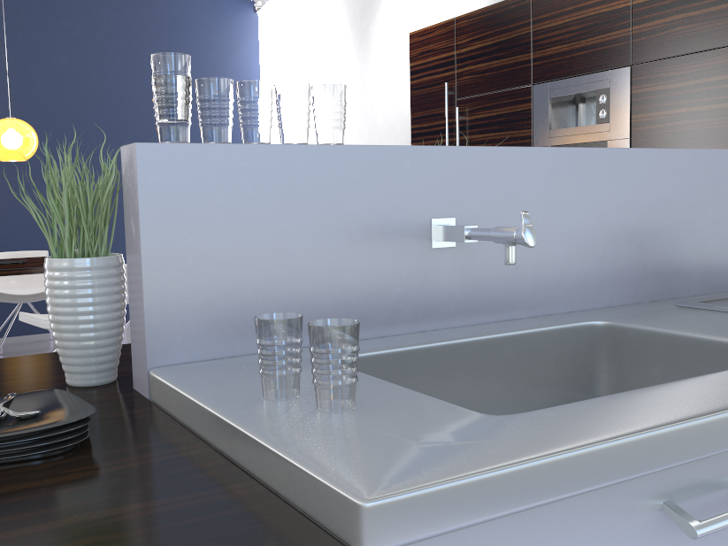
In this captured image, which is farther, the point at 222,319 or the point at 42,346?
the point at 42,346

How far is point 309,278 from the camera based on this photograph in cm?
152

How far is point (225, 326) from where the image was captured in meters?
1.43

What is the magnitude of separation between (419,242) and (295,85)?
1.36 ft

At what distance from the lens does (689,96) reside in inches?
165

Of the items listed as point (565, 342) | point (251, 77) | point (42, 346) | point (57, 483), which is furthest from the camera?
point (251, 77)

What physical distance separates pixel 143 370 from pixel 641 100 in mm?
3824

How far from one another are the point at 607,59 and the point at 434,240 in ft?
11.3

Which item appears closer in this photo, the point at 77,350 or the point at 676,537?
the point at 676,537

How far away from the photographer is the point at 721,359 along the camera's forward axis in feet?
5.05

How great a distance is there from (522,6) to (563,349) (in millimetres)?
4017

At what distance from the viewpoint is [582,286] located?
1907 mm

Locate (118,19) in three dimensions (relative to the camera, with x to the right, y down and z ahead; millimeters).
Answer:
(-2353, -2421, 7442)

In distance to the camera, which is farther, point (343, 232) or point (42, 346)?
point (42, 346)

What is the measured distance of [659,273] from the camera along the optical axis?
205cm

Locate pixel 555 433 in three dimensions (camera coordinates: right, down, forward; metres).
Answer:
(0.23, 0.19, 0.94)

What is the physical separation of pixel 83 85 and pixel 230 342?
6621 millimetres

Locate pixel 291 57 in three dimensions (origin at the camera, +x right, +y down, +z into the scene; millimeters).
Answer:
(-766, -2267, 8254)

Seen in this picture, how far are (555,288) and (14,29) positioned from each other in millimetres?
6635

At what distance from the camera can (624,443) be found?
929 mm

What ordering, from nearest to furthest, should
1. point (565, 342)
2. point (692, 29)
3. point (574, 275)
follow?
point (565, 342) < point (574, 275) < point (692, 29)

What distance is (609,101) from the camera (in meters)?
4.66

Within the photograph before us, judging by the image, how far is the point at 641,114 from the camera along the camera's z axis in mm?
4467
